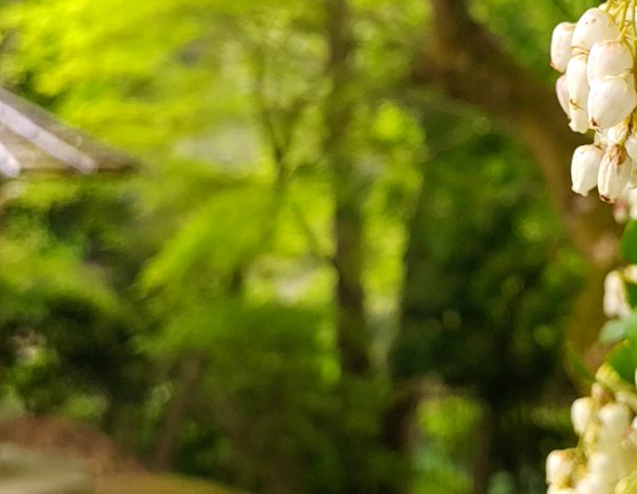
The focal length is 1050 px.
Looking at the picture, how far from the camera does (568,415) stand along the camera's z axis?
6.68 metres

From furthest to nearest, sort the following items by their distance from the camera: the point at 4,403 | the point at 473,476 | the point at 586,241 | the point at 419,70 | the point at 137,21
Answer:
the point at 4,403 > the point at 473,476 > the point at 137,21 > the point at 419,70 > the point at 586,241

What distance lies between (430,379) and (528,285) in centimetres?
105

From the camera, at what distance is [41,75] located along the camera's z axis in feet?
22.6

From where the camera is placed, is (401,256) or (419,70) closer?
(419,70)

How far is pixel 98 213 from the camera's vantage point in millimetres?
8790

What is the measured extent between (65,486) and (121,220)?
3.37 meters

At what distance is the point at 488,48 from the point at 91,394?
20.6 ft

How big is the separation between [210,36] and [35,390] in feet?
12.0

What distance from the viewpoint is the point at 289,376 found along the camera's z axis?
723 cm

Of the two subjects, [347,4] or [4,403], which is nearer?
[347,4]

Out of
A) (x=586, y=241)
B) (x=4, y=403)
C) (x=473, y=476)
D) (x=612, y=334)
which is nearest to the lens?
(x=612, y=334)

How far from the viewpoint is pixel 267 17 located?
619 cm

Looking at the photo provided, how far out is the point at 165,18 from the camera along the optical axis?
563 cm

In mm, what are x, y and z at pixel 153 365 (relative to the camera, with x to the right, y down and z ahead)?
(-1334, 960, 8431)

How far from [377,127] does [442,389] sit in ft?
6.45

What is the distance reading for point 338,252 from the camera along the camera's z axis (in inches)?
310

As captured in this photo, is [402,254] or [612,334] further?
[402,254]

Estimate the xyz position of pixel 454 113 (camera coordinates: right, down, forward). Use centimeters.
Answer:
(88, -87, 683)

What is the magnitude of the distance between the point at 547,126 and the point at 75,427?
626 centimetres

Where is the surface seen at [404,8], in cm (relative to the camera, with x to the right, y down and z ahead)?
(52, -143, 636)

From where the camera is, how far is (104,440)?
8247 millimetres

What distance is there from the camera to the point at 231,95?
23.2 feet
